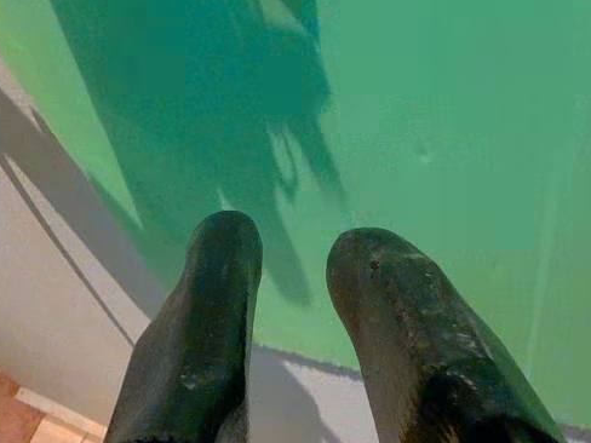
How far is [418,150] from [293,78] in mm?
41

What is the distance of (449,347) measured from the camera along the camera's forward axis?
63 mm

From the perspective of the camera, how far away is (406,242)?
0.102m

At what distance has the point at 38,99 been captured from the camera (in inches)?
8.40

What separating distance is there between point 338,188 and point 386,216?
1.8 cm

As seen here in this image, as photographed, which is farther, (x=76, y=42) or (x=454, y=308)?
(x=76, y=42)

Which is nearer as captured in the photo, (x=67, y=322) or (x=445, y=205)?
(x=445, y=205)

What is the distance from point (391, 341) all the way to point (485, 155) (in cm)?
7.9

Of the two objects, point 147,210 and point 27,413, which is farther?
point 27,413

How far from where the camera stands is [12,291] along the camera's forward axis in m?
0.459

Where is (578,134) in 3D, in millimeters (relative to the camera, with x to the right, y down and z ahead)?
(66, -20, 119)

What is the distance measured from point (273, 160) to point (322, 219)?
29 millimetres

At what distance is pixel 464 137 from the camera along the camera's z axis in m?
0.130

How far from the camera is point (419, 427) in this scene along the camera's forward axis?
0.213ft

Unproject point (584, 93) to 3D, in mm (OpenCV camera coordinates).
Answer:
(63, -28, 112)

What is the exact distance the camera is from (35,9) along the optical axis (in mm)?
168

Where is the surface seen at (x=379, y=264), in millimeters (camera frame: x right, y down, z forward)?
(14, 7, 84)

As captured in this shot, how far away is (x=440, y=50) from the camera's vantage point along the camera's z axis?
116 millimetres

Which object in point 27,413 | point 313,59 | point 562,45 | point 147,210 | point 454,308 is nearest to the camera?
point 454,308

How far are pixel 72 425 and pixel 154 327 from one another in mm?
931

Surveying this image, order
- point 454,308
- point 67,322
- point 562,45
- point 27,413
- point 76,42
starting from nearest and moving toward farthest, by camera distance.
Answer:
point 454,308 → point 562,45 → point 76,42 → point 67,322 → point 27,413

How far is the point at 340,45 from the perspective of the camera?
0.126 meters

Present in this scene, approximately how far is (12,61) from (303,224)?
14.4 cm
